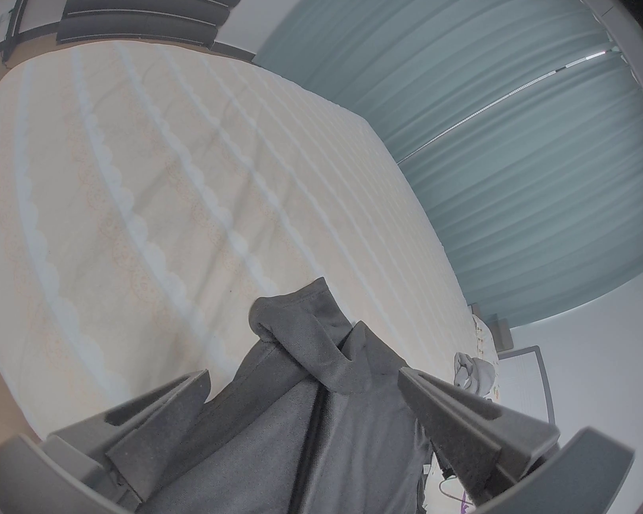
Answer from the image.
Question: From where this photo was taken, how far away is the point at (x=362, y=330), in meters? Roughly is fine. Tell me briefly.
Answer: The camera sees the point at (x=362, y=330) at a depth of 0.25 meters.

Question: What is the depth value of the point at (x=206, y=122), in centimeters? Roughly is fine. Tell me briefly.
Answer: The z-distance from the camera to the point at (x=206, y=122) is 21 centimeters.

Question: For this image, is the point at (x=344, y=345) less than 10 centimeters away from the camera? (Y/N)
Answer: N.

